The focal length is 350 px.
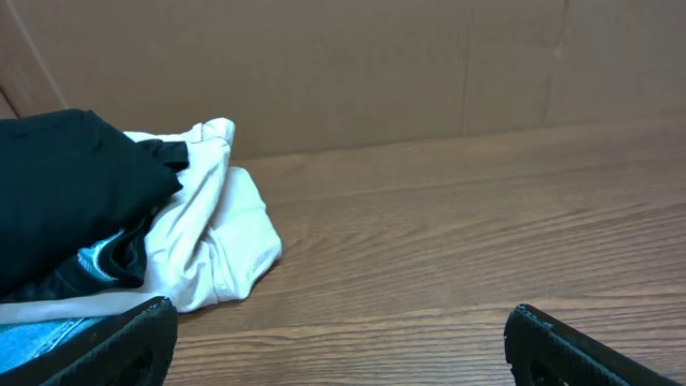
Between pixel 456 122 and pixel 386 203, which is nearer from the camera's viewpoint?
pixel 386 203

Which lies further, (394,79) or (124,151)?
(394,79)

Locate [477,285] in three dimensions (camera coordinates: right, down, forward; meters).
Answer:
(0.121, 0.084, 0.316)

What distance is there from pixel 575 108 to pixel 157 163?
65.6 centimetres

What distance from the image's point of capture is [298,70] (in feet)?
1.812

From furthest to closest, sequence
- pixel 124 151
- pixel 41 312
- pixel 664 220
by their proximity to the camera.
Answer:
pixel 664 220
pixel 124 151
pixel 41 312

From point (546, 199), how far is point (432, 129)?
0.245 metres

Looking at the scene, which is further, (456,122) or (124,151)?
(456,122)

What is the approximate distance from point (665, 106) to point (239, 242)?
75.1 cm

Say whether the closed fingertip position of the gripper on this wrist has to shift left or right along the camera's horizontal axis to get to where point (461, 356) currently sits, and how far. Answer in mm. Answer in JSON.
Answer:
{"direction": "right", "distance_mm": 88}

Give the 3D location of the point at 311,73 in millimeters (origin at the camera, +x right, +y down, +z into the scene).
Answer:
(-53, -192, 556)

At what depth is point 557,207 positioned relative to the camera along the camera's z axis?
0.407 m

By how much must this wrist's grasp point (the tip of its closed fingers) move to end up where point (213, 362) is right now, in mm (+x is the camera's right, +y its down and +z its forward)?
(-103, 100, 178)

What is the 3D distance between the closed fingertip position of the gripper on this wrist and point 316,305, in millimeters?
232

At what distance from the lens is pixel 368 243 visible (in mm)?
384

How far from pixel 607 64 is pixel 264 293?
64.1 centimetres

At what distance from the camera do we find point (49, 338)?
26.3 cm

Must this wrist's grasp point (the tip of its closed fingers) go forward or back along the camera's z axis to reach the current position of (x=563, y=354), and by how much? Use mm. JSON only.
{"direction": "back", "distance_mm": 23}

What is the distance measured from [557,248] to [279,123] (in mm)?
447

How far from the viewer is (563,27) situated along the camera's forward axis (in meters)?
0.535

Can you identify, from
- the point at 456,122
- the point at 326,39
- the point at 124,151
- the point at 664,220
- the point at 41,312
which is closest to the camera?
the point at 41,312

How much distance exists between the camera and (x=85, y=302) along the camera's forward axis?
0.273m

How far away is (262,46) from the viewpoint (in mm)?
532

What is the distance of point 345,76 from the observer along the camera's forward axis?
0.560 m

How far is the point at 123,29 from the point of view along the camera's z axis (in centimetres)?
51.3

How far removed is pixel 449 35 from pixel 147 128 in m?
0.520

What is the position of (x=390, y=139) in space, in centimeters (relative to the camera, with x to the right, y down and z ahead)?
(8.2, -9.6, 62.1)
